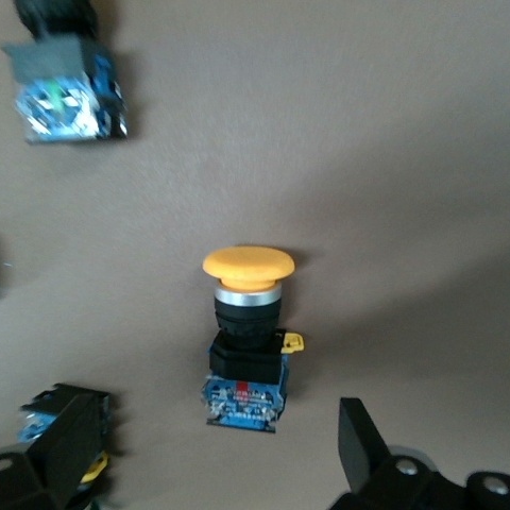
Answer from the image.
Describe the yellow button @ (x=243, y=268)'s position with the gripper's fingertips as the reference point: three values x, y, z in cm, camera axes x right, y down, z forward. (0.8, -5.5, 0.6)
